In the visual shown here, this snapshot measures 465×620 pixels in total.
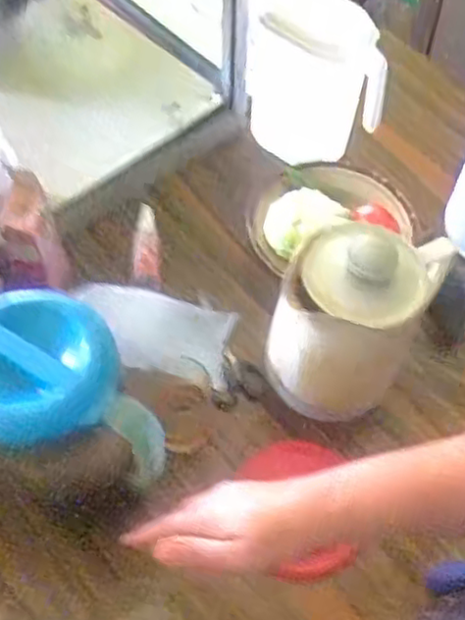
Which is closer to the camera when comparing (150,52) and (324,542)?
(324,542)

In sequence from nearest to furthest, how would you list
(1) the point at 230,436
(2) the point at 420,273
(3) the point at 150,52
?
(2) the point at 420,273 < (1) the point at 230,436 < (3) the point at 150,52

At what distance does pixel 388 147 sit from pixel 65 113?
44.6 cm

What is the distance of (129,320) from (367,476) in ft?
1.292

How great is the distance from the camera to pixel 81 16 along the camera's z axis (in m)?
1.022

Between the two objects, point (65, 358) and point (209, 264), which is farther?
point (209, 264)

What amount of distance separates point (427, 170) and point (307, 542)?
759 mm

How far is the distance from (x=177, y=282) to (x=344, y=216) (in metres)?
0.212

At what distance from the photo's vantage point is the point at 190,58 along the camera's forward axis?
985 mm

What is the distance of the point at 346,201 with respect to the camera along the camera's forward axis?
91.5 cm

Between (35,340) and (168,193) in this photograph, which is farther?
(168,193)

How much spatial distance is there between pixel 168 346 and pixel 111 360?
22.5cm

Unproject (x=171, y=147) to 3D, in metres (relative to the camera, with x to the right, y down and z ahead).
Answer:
(-0.074, -0.194, 0.902)

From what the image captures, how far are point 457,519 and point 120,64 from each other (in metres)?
0.828

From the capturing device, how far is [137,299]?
750mm

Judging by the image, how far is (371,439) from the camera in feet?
2.322

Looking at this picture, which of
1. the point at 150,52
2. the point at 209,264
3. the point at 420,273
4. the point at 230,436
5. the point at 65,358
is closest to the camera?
the point at 65,358

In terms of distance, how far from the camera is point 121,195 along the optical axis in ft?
2.824

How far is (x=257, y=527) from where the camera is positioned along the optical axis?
39.9 cm

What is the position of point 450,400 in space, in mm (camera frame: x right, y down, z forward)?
(247, 104, 746)

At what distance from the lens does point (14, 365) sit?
49.8cm

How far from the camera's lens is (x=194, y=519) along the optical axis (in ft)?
1.389

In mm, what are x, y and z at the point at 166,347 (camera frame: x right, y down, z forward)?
(-70, 45, 740)
